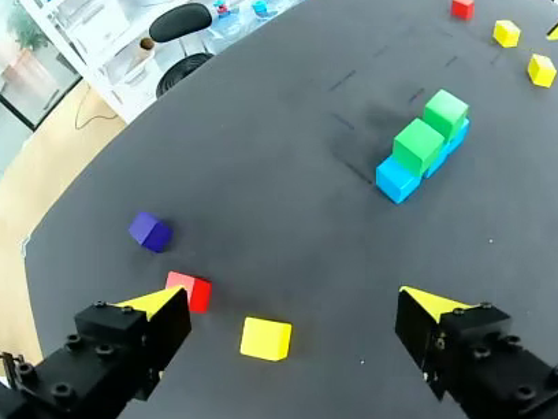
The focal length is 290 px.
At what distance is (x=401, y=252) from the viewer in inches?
8.89

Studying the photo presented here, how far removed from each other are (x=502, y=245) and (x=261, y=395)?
245mm

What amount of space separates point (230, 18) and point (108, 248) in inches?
49.77

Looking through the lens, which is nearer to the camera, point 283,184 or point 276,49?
point 283,184

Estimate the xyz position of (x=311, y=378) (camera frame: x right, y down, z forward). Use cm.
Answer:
(2.5, 13.9, 20.6)

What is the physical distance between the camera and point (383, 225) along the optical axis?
0.786 ft

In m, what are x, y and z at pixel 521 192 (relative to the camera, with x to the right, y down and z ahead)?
(0.235, -0.011, 0.206)

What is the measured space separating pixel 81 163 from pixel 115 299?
1.890 meters

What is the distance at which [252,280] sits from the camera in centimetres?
25.4

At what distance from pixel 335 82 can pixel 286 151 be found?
111 mm

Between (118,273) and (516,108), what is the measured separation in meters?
0.509

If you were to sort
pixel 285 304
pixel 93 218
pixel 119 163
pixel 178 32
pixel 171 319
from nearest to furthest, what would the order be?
pixel 171 319
pixel 285 304
pixel 93 218
pixel 119 163
pixel 178 32

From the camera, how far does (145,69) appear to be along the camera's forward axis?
48.99 inches

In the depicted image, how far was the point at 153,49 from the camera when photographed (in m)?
1.202

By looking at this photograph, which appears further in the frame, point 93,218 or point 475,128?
point 93,218

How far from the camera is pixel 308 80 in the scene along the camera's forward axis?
1.092 feet

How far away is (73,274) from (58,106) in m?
3.133

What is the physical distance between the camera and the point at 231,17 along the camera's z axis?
1.145m

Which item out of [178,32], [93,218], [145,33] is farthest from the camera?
[145,33]

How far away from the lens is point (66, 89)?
96.56 inches

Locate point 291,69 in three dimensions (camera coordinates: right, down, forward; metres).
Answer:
(0.016, -0.185, 0.349)

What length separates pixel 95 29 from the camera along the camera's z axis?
0.936 m
